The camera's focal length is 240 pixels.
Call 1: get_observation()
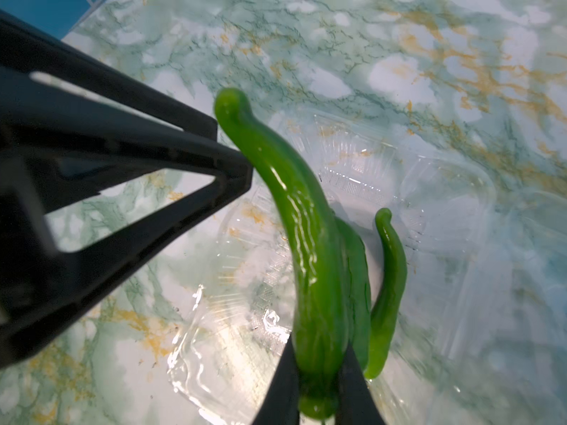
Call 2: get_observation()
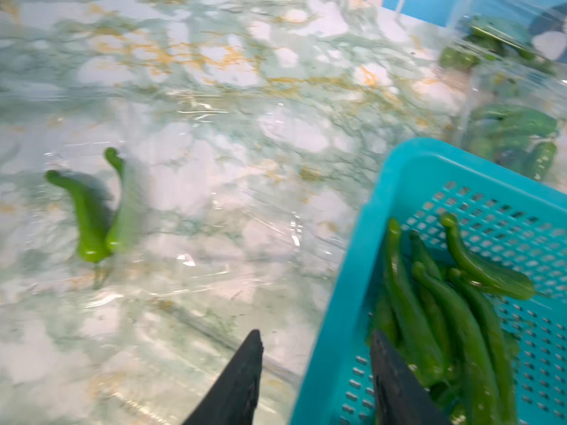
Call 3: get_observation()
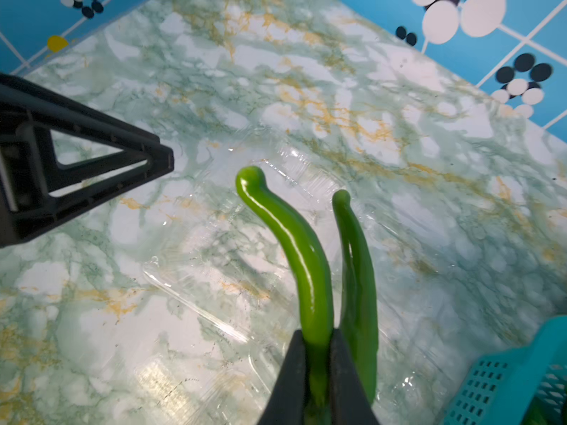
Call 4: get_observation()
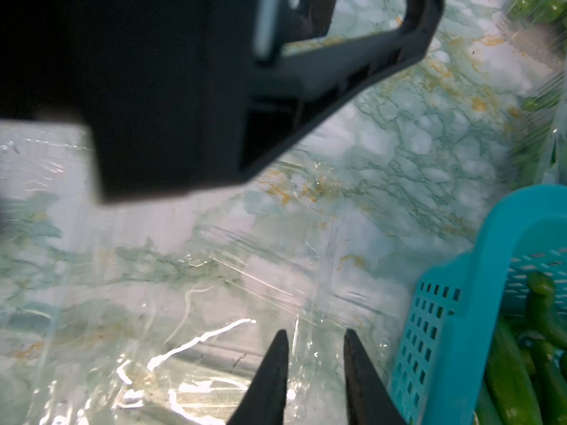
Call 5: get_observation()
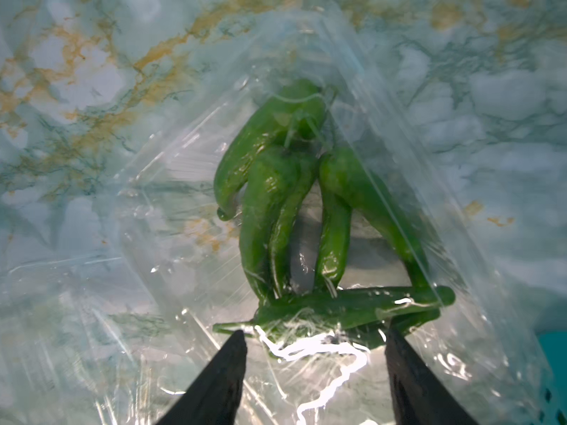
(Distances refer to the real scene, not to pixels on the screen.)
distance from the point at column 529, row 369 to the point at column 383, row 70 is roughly 7.5 inches
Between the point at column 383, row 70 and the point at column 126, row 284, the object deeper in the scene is the point at column 126, row 284.
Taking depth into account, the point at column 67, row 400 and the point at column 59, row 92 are 10.3 inches apart.
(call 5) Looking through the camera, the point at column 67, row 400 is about 10.1 inches away.
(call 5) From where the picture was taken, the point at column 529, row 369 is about 5.1 inches away.
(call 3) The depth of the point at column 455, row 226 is 11.1 inches.
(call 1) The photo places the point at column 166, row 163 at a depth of 3.0 inches.
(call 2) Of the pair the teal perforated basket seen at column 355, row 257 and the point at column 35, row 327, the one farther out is the point at column 35, row 327.
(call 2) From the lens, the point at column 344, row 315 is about 5.0 inches away.
